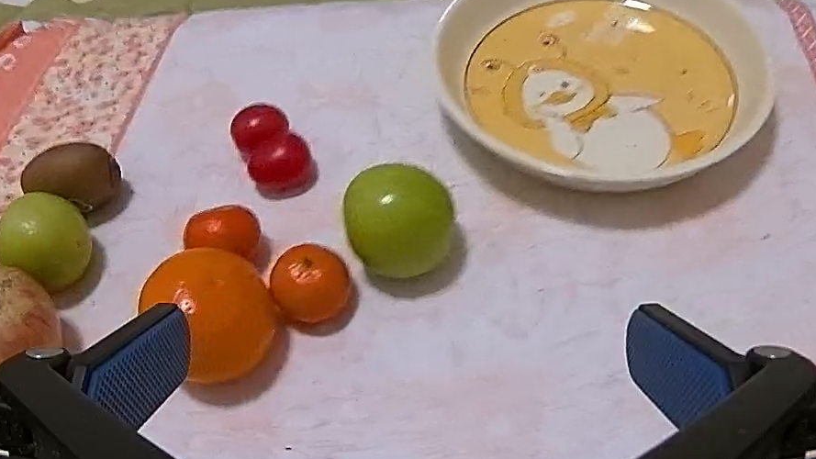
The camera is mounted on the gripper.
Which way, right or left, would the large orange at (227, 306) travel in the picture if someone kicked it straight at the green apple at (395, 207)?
right
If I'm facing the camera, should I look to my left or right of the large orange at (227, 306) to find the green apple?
left
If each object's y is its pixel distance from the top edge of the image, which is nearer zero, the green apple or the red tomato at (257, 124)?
the red tomato
